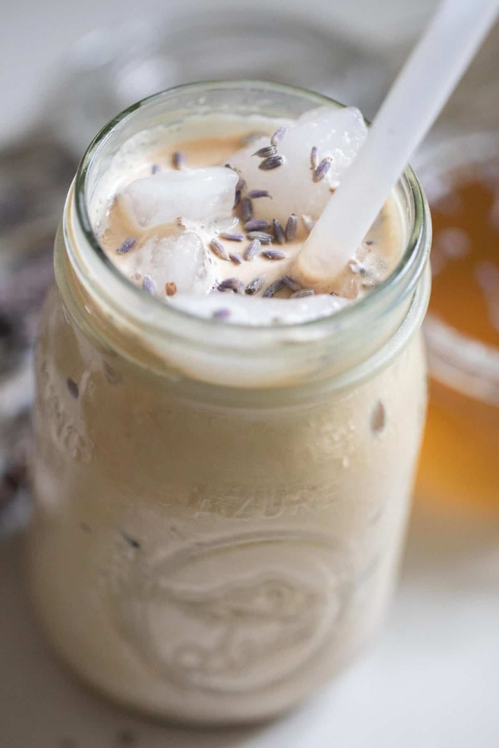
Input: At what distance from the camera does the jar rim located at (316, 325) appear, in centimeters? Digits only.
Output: 25.5
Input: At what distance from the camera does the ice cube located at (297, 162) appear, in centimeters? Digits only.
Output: 28.9
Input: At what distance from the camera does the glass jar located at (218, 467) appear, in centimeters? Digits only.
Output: 27.2
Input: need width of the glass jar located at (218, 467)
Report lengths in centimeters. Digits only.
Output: 7.8
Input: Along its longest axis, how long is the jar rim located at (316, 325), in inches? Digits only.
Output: 2.7
